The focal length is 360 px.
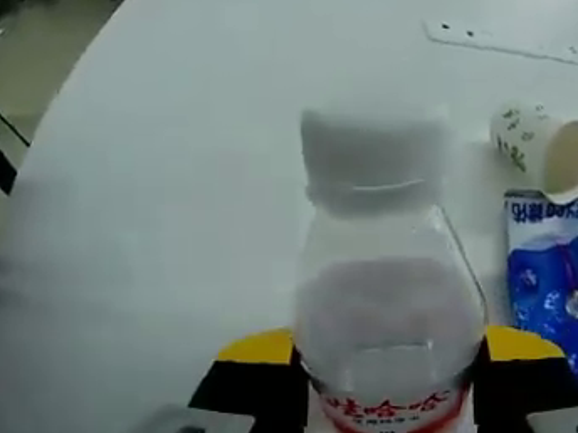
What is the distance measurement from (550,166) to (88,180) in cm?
36.4

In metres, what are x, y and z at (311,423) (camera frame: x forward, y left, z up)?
(0.180, -0.005, -0.119)

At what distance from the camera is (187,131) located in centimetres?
29.4

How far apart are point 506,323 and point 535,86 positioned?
0.958ft

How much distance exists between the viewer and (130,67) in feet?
1.145

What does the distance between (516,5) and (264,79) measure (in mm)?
472

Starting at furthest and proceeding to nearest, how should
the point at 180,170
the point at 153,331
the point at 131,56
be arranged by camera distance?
the point at 131,56
the point at 180,170
the point at 153,331

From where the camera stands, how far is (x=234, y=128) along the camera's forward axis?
0.965 feet

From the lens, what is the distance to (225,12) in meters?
0.400

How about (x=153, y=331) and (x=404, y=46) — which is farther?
(x=404, y=46)

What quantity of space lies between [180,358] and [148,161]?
0.157 meters

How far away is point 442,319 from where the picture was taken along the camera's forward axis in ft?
0.250

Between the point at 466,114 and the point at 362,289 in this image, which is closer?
the point at 362,289

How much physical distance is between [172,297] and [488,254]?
0.219 m

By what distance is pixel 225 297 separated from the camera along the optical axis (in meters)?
0.222

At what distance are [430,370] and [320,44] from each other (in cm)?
35.7

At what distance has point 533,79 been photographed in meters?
0.324

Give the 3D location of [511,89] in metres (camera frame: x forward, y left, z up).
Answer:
(0.314, -0.238, 0.138)

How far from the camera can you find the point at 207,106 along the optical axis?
309 millimetres

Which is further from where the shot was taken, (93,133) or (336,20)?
(336,20)

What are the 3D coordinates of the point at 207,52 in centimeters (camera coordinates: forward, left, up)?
(35.3, 9.8, 17.1)

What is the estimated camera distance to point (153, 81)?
33.4cm

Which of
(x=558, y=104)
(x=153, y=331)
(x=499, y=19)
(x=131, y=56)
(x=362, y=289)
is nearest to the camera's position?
(x=362, y=289)
